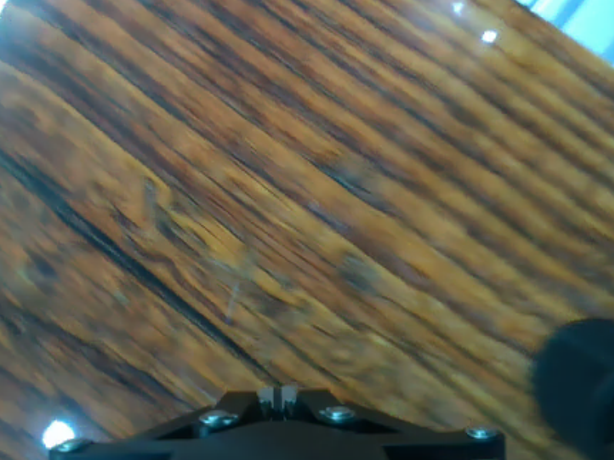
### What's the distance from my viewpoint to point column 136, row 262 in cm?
About 42.0 cm.

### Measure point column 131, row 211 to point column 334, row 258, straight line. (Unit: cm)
About 13.6 cm.

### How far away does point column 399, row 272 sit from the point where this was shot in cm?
About 42.2 cm.

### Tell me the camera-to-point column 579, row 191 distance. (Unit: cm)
About 42.0 cm.

